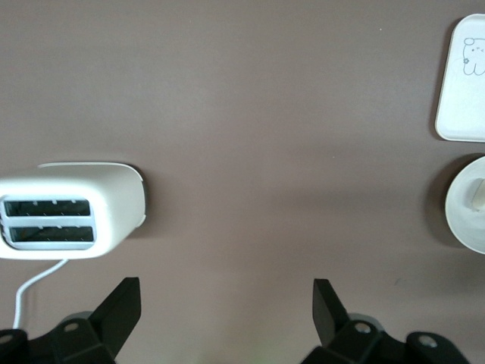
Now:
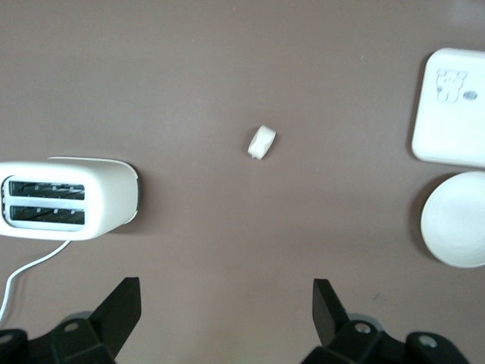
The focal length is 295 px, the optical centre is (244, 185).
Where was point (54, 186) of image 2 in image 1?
[54, 201]
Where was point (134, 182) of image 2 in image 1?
[139, 185]
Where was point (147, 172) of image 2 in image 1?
[152, 172]
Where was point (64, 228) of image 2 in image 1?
[73, 247]
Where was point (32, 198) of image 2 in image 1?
[32, 217]
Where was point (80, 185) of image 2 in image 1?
[83, 199]
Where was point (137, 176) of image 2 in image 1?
[142, 178]
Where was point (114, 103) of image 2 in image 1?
[108, 99]
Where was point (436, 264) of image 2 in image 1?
[458, 245]
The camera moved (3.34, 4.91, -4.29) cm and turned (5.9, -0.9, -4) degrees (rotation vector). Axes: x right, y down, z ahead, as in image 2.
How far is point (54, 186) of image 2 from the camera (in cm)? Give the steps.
Match in image 1: (54, 201)
Lens distortion: small
Without the rotation = (54, 201) rotated by (-5.9, 0.9, 4) degrees = (57, 218)
Shift in y = 218 − 186 = 32 px
Pixels from centre = 218 − 185 = 33 px
Depth = (focal length × move down − pixels from centre × move ahead) ÷ shift = (295 × 4.91 − 33 × (-4.29)) ÷ 32 = (1448.45 − (-141.57)) ÷ 32 = 1590.02 ÷ 32 = 49.7 cm
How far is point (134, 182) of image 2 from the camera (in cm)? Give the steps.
Match in image 1: (139, 185)
Lens distortion: small
Without the rotation = (139, 185) rotated by (-5.9, 0.9, 4) degrees = (143, 208)
Shift in y = 208 − 182 = 26 px
Pixels from centre = 208 − 185 = 23 px
Depth = (focal length × move down − pixels from centre × move ahead) ÷ shift = (295 × 4.91 − 23 × (-4.29)) ÷ 26 = (1448.45 − (-98.67)) ÷ 26 = 1547.12 ÷ 26 = 59.5 cm
